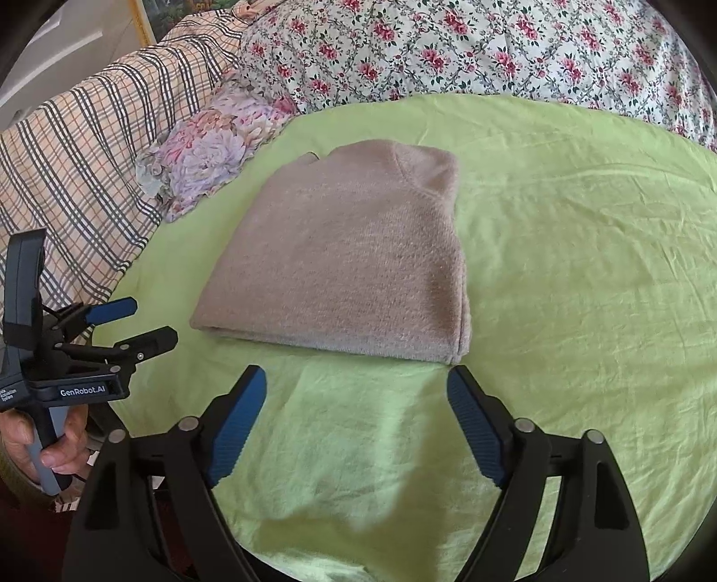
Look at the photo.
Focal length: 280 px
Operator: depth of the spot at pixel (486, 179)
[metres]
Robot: 0.308 m
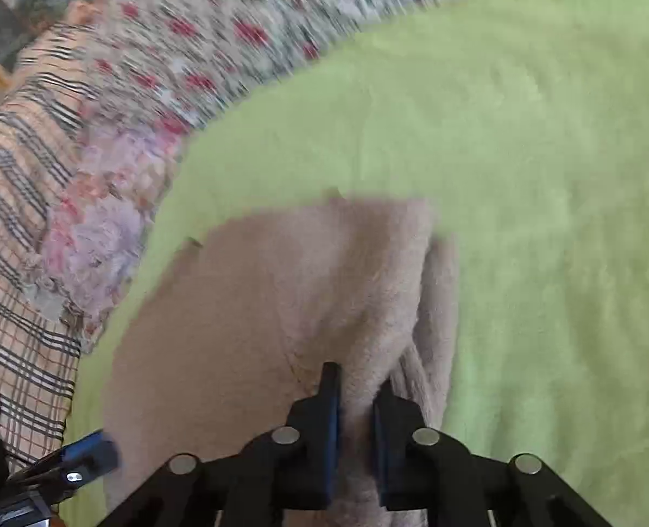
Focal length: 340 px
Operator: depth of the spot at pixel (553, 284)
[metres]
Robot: 0.130 m
